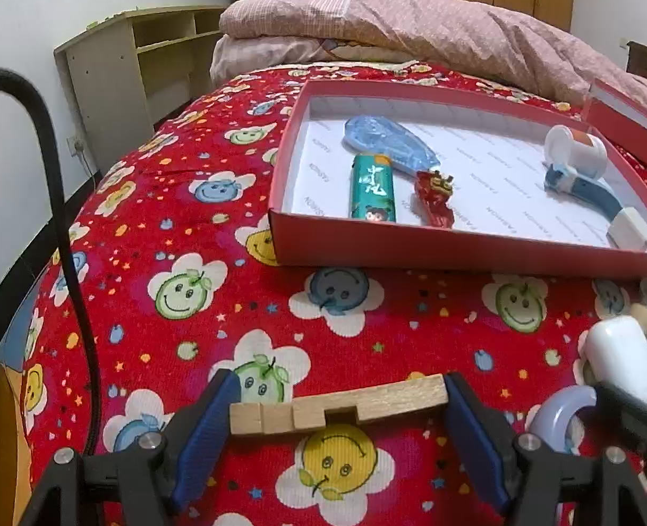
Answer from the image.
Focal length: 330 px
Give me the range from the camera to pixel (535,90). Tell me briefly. Roughly 22.8in from the viewpoint.
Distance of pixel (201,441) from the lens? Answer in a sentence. It's roughly 3.0in from the lens.
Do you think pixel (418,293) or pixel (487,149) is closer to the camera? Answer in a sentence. I'd say pixel (418,293).
